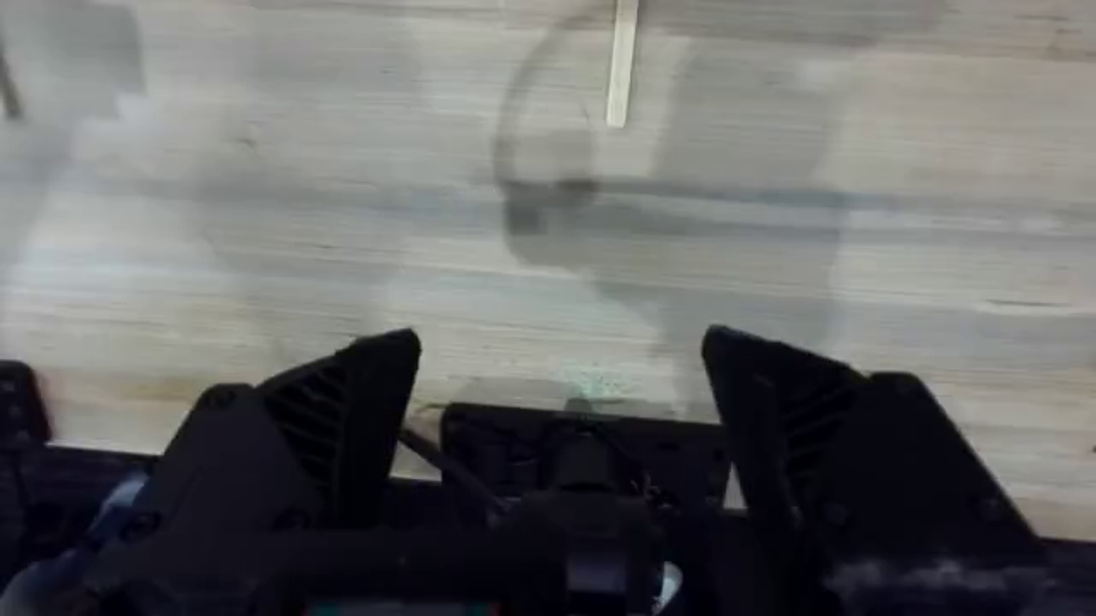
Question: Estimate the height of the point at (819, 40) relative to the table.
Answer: 0 millimeters

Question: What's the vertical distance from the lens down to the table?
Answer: 370 millimeters

